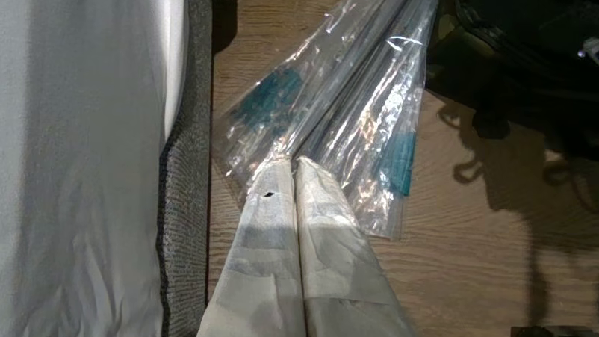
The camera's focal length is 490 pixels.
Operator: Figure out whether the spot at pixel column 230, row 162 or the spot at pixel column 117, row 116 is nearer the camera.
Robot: the spot at pixel column 117, row 116
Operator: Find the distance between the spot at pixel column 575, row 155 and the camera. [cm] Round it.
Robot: ~71 centimetres
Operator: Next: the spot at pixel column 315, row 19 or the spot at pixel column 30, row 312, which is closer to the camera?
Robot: the spot at pixel column 30, row 312
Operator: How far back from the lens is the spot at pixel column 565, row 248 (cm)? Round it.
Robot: ~69 centimetres
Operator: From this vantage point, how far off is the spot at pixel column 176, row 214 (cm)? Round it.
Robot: ~37 centimetres
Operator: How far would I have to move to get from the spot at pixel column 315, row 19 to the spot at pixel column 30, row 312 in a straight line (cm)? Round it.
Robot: ~64 centimetres
